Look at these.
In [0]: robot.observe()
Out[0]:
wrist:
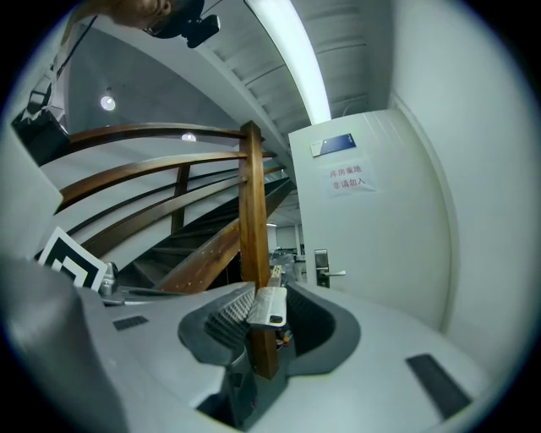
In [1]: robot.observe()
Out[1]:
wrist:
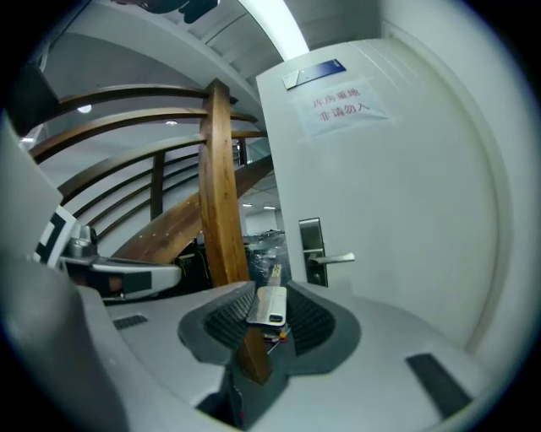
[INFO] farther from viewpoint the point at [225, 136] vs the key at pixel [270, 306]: the point at [225, 136]
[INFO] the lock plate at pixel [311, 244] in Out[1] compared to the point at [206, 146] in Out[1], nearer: the lock plate at pixel [311, 244] in Out[1]
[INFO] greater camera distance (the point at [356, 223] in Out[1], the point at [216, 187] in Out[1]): the point at [216, 187] in Out[1]
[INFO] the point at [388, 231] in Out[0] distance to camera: 50.9 cm
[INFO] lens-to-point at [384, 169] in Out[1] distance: 28.9 cm
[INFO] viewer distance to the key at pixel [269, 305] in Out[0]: 8.8 cm
